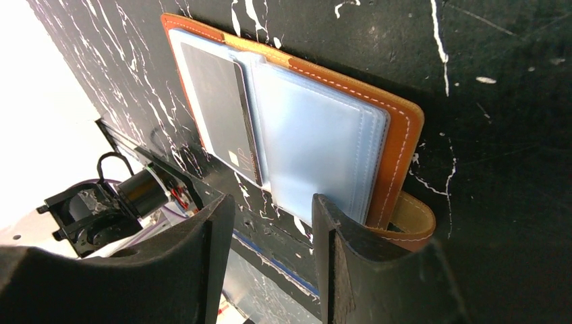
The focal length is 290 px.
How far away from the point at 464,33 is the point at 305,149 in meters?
0.076

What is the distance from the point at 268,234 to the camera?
0.271 m

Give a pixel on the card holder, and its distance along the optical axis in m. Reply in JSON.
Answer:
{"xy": [317, 128], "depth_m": 0.122}

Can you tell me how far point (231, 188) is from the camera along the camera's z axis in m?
0.269

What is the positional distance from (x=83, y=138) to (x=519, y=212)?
74.3cm

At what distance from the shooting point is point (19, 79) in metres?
0.523

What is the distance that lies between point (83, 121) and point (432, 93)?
0.714 metres

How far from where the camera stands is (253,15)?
0.125 meters

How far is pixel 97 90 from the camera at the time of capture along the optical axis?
46.4 centimetres

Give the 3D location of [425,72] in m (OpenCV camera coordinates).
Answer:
(0.042, -0.028, 0.087)

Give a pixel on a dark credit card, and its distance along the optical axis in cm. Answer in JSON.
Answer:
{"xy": [219, 108], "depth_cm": 17.2}

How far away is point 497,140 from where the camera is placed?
0.083m

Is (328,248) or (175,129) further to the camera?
(175,129)

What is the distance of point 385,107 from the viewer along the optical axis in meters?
0.097

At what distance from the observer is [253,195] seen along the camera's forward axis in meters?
0.240

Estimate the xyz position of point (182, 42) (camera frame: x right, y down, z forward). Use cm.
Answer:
(-5.8, -6.8, 16.1)

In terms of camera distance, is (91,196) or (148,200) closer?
(91,196)

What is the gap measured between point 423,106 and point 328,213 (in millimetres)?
49

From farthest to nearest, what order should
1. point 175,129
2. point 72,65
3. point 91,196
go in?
1. point 72,65
2. point 91,196
3. point 175,129
